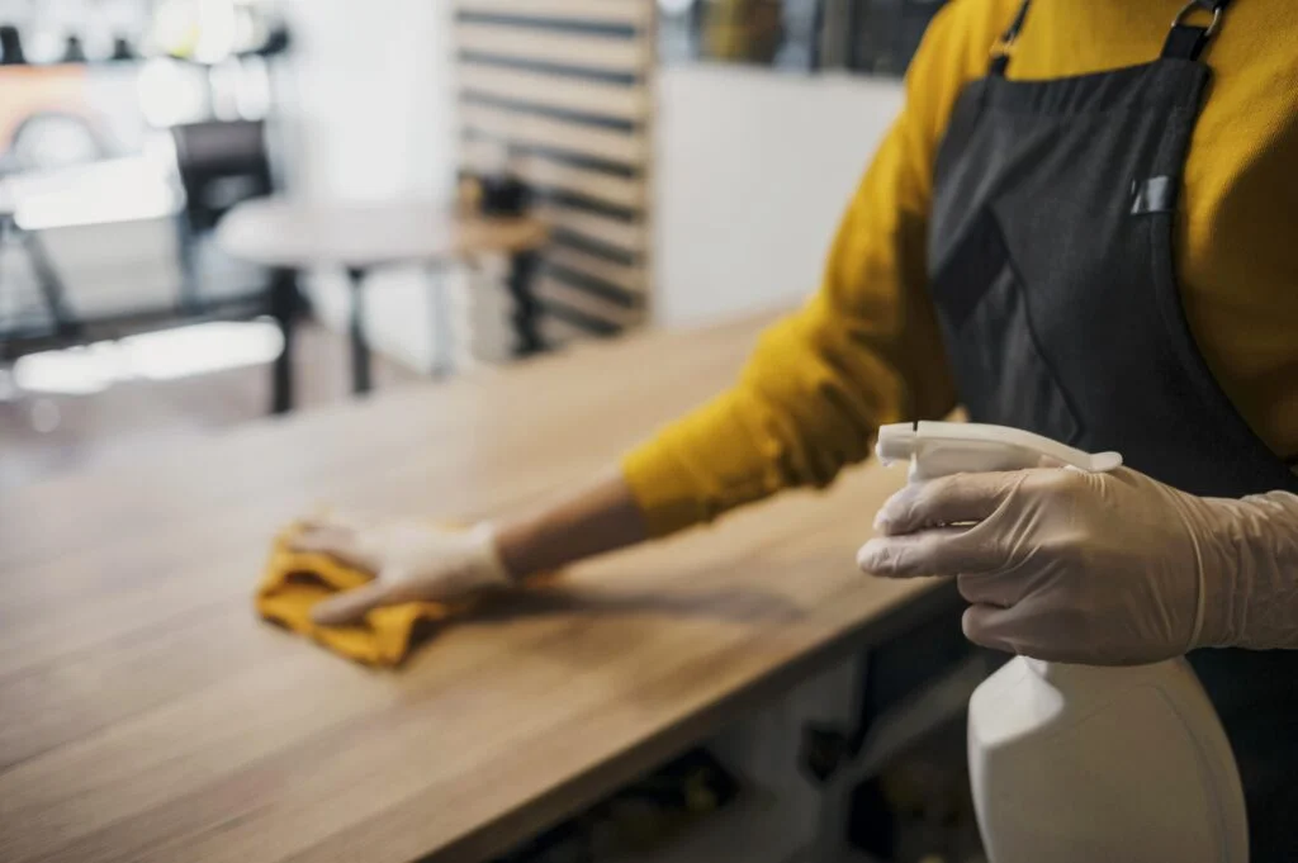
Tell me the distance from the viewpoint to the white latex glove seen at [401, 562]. 116.1 cm
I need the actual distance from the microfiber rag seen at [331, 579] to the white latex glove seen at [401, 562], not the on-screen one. 6.7 cm
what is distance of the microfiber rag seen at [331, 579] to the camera 118.3 cm
